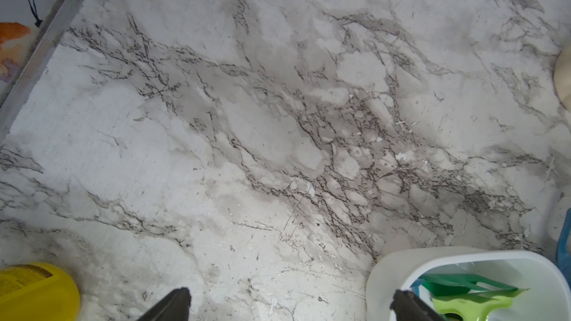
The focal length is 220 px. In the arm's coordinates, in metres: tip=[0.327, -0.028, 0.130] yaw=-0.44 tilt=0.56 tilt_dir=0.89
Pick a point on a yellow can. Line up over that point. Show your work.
Yellow can: pixel (36, 302)
Spot straight below the gripper: (272, 241)
Error right in the picture ≈ -0.172 m
Error up in the picture ≈ -0.028 m
Picture right, in the arm's axes = (cos(yaw), sin(yaw)) = (cos(-0.44), sin(-0.44)) = (0.905, -0.426)
Picture up, in the arm's axes = (-sin(yaw), cos(yaw)) = (0.426, 0.905)
Move = error right × picture right + error up × picture up = -0.172 × (0.905, -0.426) + (-0.028) × (0.426, 0.905) = (-0.168, 0.048) m
New position = tip + move = (0.327, -0.028) + (-0.168, 0.048) = (0.159, 0.020) m
Length of the move = √((-0.168)² + 0.048²) = 0.175 m
Lined up before the move (within 0.02 m)? 0.175 ≥ 0.02, so no
